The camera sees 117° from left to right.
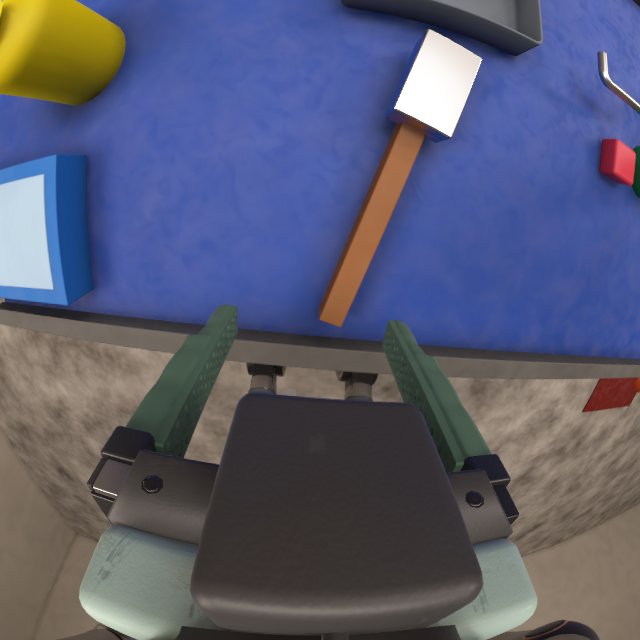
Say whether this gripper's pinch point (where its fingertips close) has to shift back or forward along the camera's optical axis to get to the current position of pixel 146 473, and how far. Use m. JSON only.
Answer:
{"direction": "back", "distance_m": 0.117}

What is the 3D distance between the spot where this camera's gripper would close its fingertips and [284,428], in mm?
127

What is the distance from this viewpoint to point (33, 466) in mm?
1985

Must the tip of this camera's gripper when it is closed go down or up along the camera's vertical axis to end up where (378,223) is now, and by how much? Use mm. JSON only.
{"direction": "up", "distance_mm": 97}

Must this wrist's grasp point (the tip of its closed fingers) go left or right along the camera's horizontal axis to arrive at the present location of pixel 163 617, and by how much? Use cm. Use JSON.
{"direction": "left", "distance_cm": 1.9}

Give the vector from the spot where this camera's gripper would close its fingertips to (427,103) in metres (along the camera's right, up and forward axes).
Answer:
(0.099, 0.194, 0.049)

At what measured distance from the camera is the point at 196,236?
0.324m

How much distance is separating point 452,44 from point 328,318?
1.018 ft

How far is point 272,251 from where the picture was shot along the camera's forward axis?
334mm

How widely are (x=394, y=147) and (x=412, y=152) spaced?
1.8cm

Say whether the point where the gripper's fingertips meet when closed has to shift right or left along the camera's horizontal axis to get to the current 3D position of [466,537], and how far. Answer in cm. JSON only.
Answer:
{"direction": "right", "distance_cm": 2.1}

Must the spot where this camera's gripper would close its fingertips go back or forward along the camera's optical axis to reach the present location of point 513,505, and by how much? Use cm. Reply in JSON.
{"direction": "back", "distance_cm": 10.7}

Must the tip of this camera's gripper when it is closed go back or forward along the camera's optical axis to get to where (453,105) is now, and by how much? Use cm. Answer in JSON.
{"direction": "forward", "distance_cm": 4.8}

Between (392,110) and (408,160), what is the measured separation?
53mm

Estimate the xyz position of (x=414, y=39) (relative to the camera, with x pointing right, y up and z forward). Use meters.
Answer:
(0.103, 0.305, 0.231)

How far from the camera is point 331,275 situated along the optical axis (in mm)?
347

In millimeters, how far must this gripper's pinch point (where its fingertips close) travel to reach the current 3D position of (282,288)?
192

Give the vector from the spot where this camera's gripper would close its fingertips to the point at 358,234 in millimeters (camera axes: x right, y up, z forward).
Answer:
(42, 87, 125)

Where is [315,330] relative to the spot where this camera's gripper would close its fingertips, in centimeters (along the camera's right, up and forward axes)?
(-0.1, -0.9, 20.6)

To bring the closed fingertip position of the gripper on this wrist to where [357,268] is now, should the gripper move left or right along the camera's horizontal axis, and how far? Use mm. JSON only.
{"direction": "right", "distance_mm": 42}
